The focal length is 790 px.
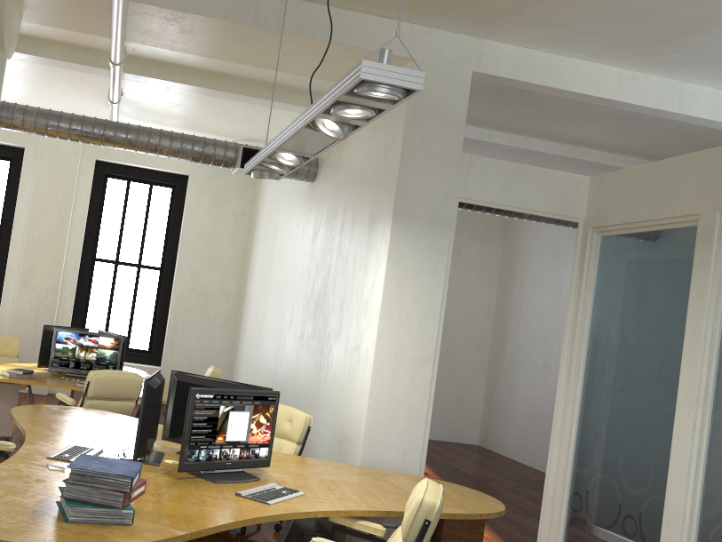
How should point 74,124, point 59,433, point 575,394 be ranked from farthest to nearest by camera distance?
point 74,124 → point 575,394 → point 59,433

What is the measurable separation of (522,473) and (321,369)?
17.3 feet

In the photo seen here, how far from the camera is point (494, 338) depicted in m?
14.7

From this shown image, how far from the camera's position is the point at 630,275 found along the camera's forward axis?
269 inches

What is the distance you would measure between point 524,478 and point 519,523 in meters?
3.20

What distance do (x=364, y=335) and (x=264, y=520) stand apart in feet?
10.1

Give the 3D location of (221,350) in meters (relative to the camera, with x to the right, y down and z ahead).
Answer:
(-2.37, 1.35, 13.20)

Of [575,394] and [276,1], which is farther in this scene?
[575,394]

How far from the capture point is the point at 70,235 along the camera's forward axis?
12441mm

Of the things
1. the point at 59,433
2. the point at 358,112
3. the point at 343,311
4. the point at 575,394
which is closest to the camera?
the point at 358,112

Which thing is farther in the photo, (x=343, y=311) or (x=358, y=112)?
(x=343, y=311)

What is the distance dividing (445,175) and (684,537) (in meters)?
3.26

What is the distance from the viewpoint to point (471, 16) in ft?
21.9

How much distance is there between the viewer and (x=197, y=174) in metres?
13.1

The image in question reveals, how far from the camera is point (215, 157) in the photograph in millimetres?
9167

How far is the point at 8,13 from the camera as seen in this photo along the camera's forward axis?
20.0 feet

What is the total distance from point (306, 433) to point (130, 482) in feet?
10.8

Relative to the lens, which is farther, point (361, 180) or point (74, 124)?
point (74, 124)

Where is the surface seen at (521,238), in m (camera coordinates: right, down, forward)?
(2.75, -0.56, 14.35)

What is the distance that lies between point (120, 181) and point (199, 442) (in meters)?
16.6

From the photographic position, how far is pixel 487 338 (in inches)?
582

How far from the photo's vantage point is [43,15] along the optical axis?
263 inches

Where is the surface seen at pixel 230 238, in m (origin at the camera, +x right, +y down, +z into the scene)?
(-2.23, -0.55, 13.30)
